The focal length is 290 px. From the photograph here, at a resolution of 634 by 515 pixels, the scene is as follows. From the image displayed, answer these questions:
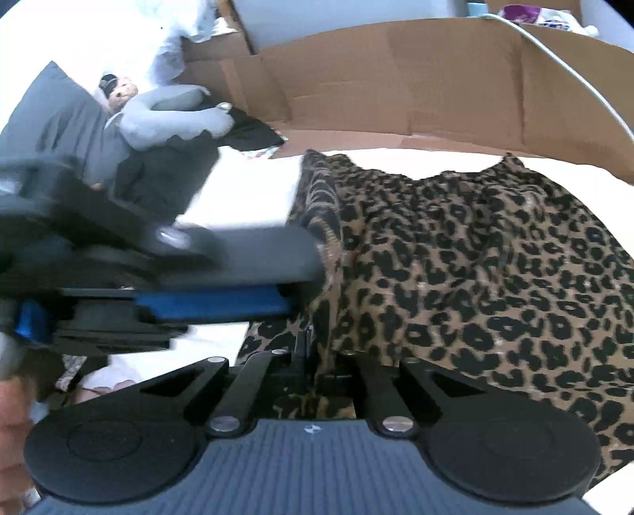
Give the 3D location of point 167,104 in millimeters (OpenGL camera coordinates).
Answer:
(-358, 408, -572)

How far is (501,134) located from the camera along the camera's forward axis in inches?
14.13

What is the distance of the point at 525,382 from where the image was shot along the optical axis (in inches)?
6.75

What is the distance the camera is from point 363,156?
1.416ft

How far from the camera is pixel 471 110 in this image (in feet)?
1.200

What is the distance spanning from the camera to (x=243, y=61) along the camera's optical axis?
1.724 ft

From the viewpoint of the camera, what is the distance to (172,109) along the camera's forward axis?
58.7cm

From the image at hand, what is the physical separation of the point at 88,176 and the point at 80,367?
41.0cm

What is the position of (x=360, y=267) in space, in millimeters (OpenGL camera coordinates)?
(42, 4, -270)

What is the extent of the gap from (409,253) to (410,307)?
0.056 m

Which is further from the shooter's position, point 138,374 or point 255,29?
point 255,29

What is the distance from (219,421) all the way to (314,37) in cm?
59.1

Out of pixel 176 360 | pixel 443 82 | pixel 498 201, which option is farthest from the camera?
pixel 443 82

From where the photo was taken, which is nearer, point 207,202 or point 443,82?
point 443,82

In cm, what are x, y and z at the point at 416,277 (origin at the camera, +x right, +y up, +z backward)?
(9.0, -0.5, -25.0)

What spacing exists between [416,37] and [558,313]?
42.0cm

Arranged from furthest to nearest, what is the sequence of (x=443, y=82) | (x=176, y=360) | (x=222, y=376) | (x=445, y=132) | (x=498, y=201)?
(x=445, y=132) → (x=443, y=82) → (x=176, y=360) → (x=498, y=201) → (x=222, y=376)

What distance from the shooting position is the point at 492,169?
305 mm

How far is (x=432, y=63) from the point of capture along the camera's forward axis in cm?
34.5

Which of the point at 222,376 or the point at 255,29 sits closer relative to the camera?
the point at 222,376

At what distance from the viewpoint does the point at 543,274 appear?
0.721 ft

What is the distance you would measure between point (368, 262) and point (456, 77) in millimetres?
339

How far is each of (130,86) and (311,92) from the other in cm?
47.0
